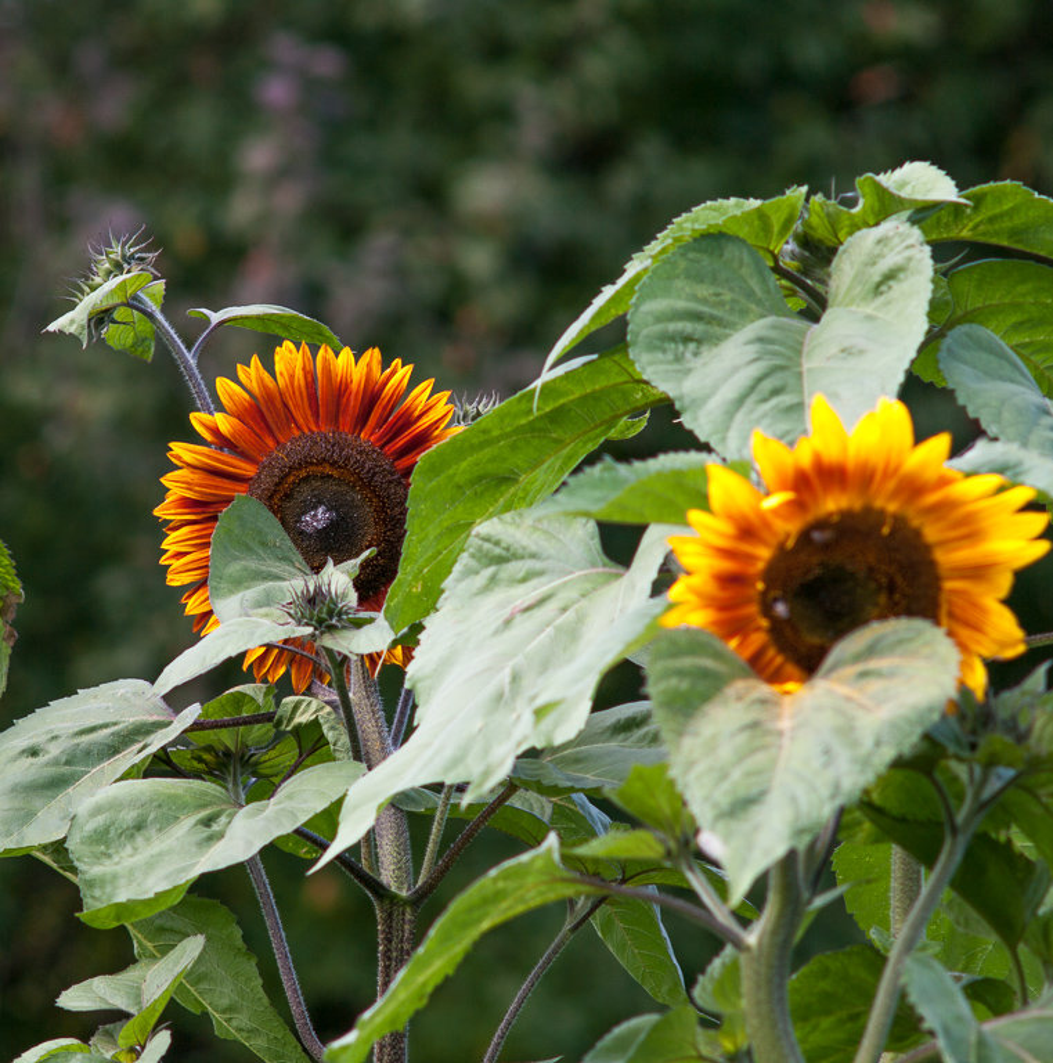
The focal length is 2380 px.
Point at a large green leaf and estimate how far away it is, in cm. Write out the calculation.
Location: (512, 655)
Endpoints: (330, 857), (656, 528)
Size in pixels = sqrt((656 - 330)**2 + (857 - 528)**2) = 463 px
Real size ~ 18.2 cm
Depth = focal length * real size / size in pixels = 2380 * 18.2 / 463 = 93.6 cm
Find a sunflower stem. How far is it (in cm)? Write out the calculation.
Location: (176, 350)
Endpoints: (137, 292), (215, 411)
Size in pixels = sqrt((215 - 137)**2 + (411 - 292)**2) = 142 px
Real size ~ 7.6 cm
Depth = focal length * real size / size in pixels = 2380 * 7.6 / 142 = 127.4 cm
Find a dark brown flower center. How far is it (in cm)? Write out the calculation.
Location: (846, 582)
Endpoints: (765, 619), (927, 544)
Size in pixels = sqrt((927 - 765)**2 + (619 - 544)**2) = 179 px
Real size ~ 6.5 cm
Depth = focal length * real size / size in pixels = 2380 * 6.5 / 179 = 86.4 cm
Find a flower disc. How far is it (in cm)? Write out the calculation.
Location: (854, 546)
Endpoints: (677, 557), (1042, 532)
Size in pixels = sqrt((1042 - 677)**2 + (557 - 532)**2) = 366 px
Real size ~ 13.3 cm
Depth = focal length * real size / size in pixels = 2380 * 13.3 / 366 = 86.5 cm
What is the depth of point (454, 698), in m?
0.920
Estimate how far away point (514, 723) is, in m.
0.897
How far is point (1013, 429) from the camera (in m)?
0.929
